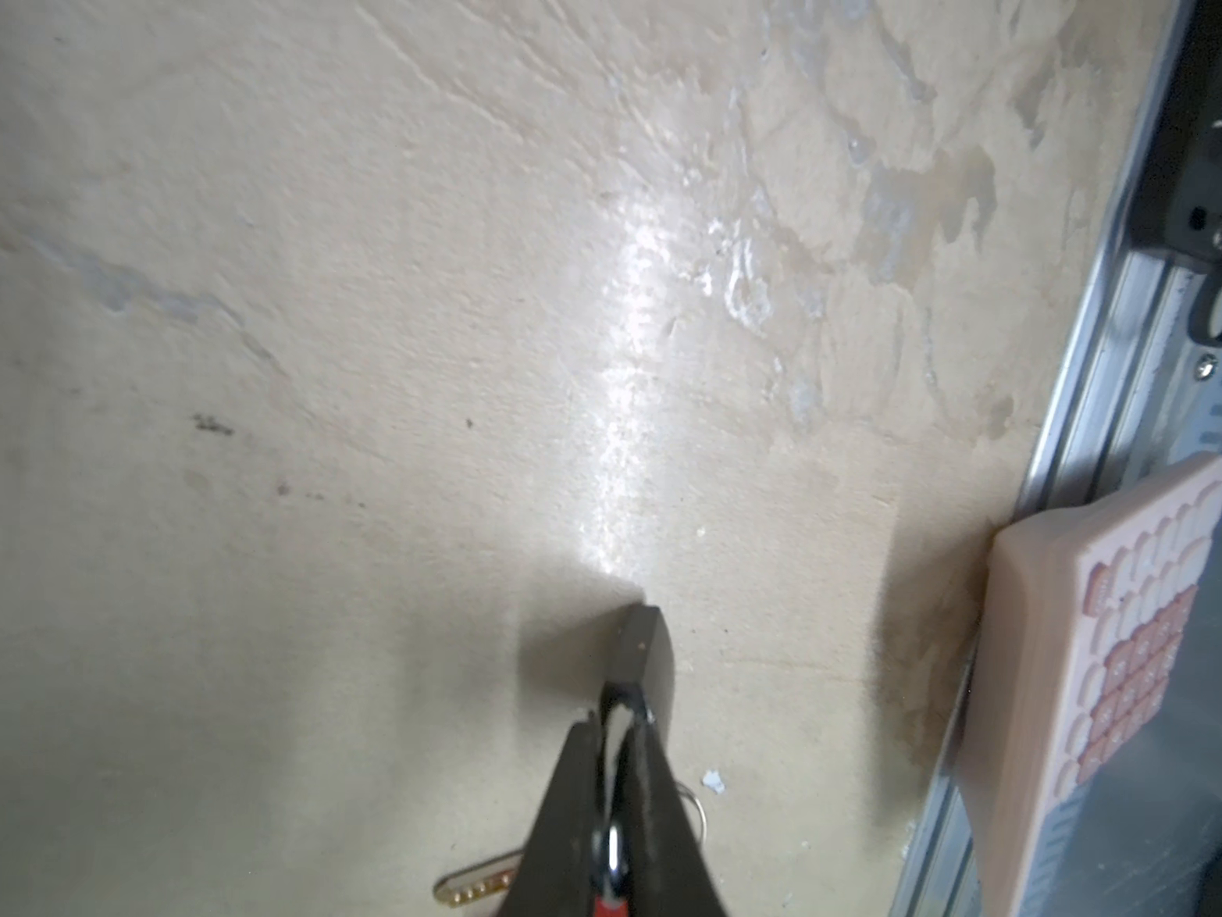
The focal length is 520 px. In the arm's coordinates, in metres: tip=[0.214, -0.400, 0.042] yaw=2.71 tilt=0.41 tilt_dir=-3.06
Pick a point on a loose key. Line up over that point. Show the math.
Loose key: at (475, 883)
Spot straight below the gripper: (563, 653)
Gap right in the image: about -0.024 m
Gap up in the image: about -0.054 m
Image right, in the arm's axes = (cos(yaw), sin(yaw)) = (cos(2.71), sin(2.71)) = (-0.908, 0.418)
Image up, in the arm's axes = (-sin(yaw), cos(yaw)) = (-0.418, -0.908)
Move = gap right * image right + gap up * image up = -0.024 * (-0.908, 0.418) + (-0.054) * (-0.418, -0.908) = (0.044, 0.039) m
Goal = tip + move = (0.214, -0.400) + (0.044, 0.039) = (0.258, -0.361) m
Distance to move = sqrt(0.044^2 + 0.039^2) = 0.059 m
Lined up to begin with (within 0.02 m)? 0.059 >= 0.02, so no
